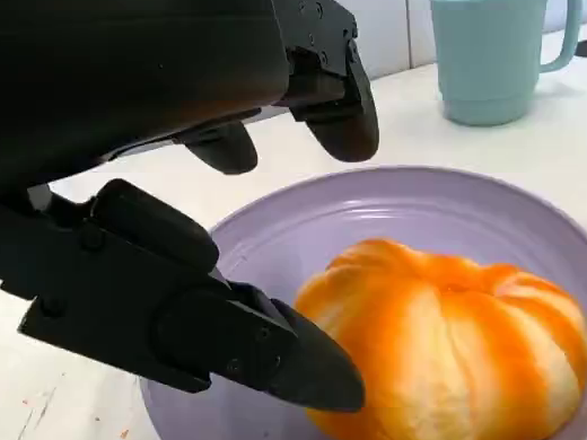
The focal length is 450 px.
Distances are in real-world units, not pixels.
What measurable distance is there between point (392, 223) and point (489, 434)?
14.0cm

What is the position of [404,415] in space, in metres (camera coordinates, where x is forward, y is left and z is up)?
(0.130, -0.032, -0.057)

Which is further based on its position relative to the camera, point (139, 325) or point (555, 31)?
point (555, 31)

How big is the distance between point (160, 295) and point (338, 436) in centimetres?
9.0

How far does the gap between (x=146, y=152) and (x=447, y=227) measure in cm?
31.6

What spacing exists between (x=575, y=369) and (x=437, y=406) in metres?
0.049

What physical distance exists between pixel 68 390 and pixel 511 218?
0.241 meters

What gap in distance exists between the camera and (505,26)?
0.295 meters

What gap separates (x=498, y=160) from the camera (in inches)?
12.10

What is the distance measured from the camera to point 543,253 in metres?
0.211

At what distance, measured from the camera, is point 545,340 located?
0.451ft

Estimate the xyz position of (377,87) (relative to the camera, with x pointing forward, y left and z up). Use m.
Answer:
(0.460, -0.088, 0.139)

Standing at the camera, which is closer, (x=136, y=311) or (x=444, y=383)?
(x=136, y=311)

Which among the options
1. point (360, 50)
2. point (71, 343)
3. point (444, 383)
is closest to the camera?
point (71, 343)

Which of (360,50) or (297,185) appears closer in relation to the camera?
(297,185)

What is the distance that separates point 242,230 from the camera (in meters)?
0.275

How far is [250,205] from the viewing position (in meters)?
0.281

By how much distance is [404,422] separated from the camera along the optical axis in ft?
0.426

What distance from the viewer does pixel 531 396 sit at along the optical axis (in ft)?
0.434

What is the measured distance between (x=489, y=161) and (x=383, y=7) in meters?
0.226

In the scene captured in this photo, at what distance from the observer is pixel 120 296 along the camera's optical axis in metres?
0.084

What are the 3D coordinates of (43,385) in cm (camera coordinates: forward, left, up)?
(22.9, 12.9, -8.6)

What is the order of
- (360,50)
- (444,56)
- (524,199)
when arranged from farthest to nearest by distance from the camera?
(360,50) → (444,56) → (524,199)
